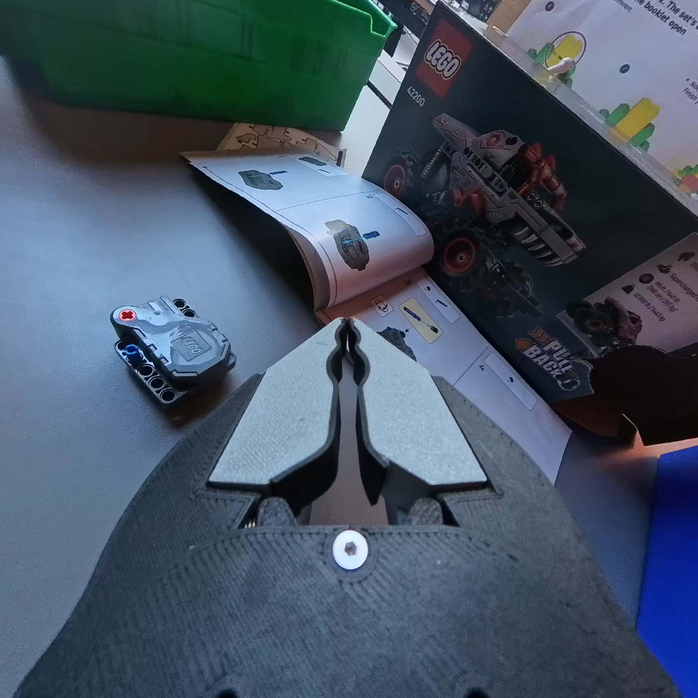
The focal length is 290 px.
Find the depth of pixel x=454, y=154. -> 212 mm.
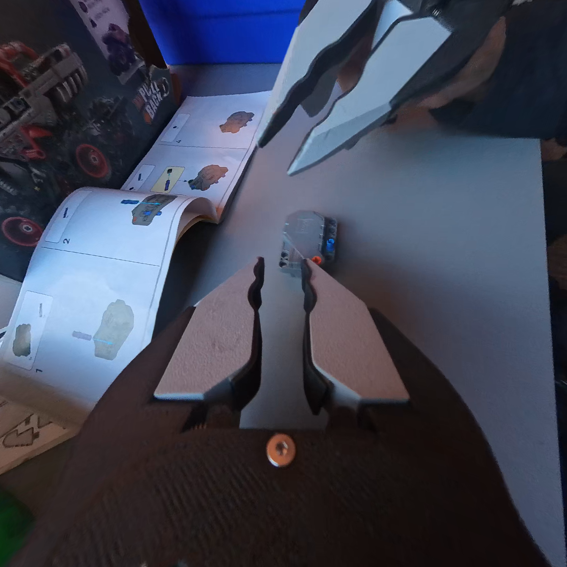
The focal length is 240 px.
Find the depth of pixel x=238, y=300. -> 97 mm.
